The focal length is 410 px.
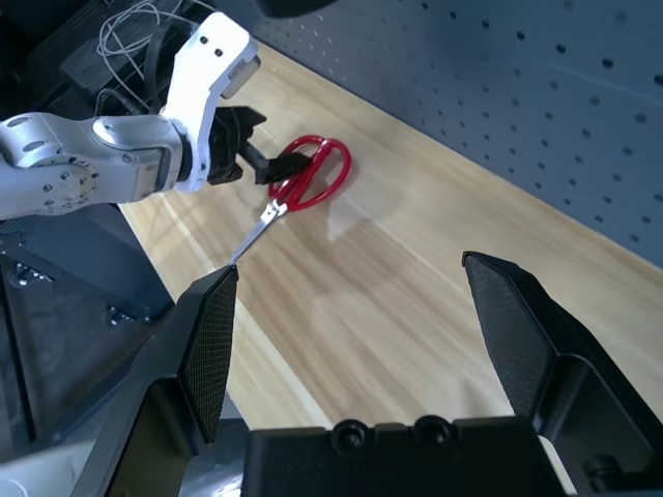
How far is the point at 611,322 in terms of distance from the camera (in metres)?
0.266

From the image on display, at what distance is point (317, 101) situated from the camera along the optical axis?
464 mm

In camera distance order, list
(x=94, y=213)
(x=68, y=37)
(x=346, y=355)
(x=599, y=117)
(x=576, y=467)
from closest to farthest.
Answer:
(x=576, y=467)
(x=599, y=117)
(x=346, y=355)
(x=94, y=213)
(x=68, y=37)

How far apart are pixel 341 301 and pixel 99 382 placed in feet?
3.759

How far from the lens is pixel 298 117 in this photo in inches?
18.26

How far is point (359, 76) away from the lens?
405mm

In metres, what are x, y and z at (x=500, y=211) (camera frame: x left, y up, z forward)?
(-0.143, 0.030, 0.335)

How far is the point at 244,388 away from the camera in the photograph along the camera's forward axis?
332 mm

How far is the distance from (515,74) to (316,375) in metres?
0.251

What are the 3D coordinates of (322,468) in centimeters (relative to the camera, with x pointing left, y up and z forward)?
(0.1, -3.2, 5.9)

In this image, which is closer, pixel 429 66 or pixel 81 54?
pixel 429 66

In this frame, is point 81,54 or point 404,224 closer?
point 404,224

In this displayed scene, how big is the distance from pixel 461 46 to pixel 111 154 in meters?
0.247

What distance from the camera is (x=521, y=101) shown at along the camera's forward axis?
0.859 feet

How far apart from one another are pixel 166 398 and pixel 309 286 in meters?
0.276

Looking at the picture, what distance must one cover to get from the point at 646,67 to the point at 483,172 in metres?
0.169

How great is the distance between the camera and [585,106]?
22.7cm

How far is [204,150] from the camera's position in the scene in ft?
1.062

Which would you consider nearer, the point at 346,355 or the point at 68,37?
the point at 346,355

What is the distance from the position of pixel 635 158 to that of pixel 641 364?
12.7cm

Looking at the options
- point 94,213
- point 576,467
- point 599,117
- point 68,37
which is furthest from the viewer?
point 68,37

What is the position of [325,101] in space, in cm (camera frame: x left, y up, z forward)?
(0.1, 16.5, 46.0)

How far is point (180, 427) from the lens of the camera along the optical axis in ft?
0.292
